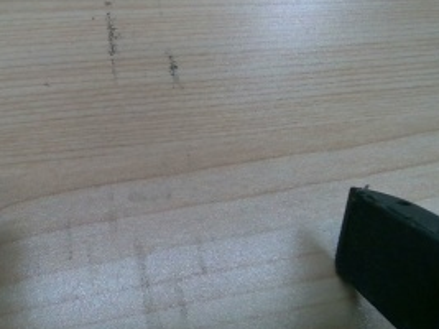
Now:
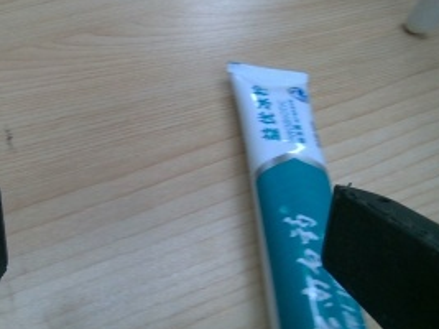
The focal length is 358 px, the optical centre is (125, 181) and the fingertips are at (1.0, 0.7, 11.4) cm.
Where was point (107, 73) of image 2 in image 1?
[312, 0]
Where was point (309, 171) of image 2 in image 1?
out of view
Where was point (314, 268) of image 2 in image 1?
out of view
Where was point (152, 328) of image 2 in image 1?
out of view
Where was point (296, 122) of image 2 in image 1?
out of view
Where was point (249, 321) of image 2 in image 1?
out of view
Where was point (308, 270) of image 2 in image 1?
out of view
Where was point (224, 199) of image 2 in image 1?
out of view
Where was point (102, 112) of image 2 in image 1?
[310, 52]
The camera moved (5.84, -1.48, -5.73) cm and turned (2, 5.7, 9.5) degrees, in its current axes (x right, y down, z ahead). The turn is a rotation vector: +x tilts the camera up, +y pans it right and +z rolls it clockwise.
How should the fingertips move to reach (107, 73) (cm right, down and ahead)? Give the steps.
In image 1: (312, 0)
Lens distortion: small
Corrected for the turn = (312, 0) rotated by (-2, -5.7, -9.5) degrees = (237, -1)
Disparity in x = 237 - 107 = 130 px
Pixels from centre = 237 - 125 = 112 px
Depth = (focal length · move right - pixels from centre · move ahead) / disparity = (358 · 5.84 - 112 · (-5.73)) / 130 = (2090.72 - (-641.76)) / 130 = 2732.48 / 130 = 21.0 cm
Right of the camera = (x - centre x) · depth / focal length = (107 - 125) · 21.0 / 358 = -1.1 cm
Down from the camera = (y - centre y) · depth / focal length = (73 - 181) · 21.0 / 358 = -6.3 cm
From the fingertips = (right, down, depth) - fingertips = (-1.1, -6.3, 21.0) - (1.0, 0.7, 11.4) = (-2.1, -7.0, 9.6) cm
Between the fingers? no
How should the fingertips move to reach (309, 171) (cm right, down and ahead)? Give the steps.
In image 1: out of view, so can't triangulate
Depth ≈ 15.5 cm
Right of the camera = (x - centre x) · depth / focal length = (309 - 125) · 15.5 / 358 = 8.0 cm
Down from the camera = (y - centre y) · depth / focal length = (171 - 181) · 15.5 / 358 = -0.4 cm
From the fingertips = (right, down, depth) - fingertips = (8.0, -0.4, 15.5) - (1.0, 0.7, 11.4) = (7.0, -1.1, 4.1) cm
Between the fingers? no
